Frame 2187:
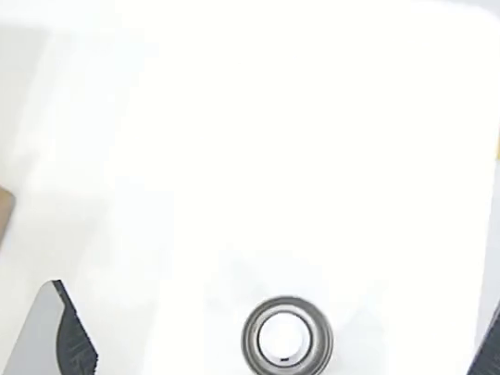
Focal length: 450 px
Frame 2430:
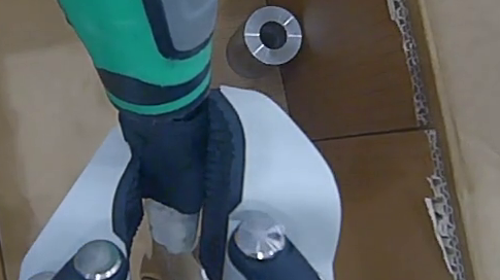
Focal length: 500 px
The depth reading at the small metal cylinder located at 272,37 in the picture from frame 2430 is thirty-four centimetres.
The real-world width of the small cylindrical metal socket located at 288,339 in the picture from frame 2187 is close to four centimetres.
